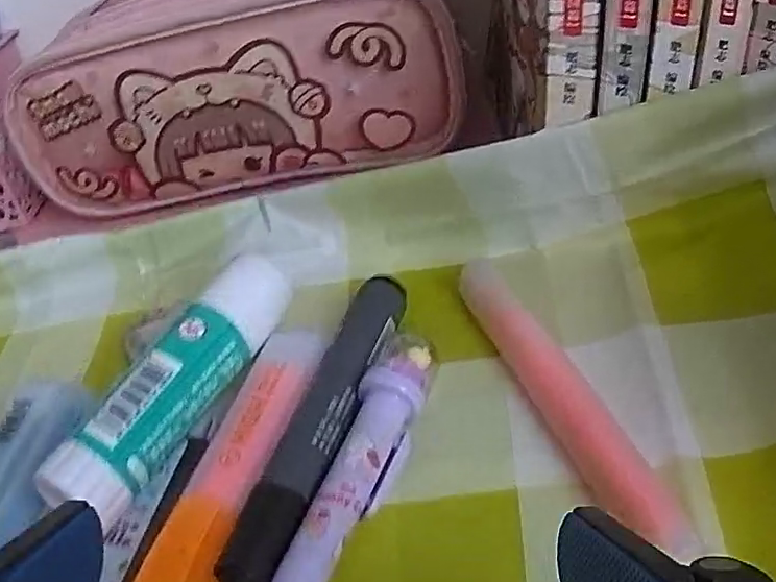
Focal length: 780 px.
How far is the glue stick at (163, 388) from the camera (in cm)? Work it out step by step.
Actual span ≈ 2.6 cm
Edge pixels: (136, 363), (197, 419)
Apparent span = √((197 − 136)² + (419 − 363)²) = 83 px
Depth = focal length × actual span ÷ apparent span = 780 × 2.6 ÷ 83 = 24.4 cm
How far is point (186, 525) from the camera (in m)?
0.22
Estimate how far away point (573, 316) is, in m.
0.26
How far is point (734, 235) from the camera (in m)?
0.25
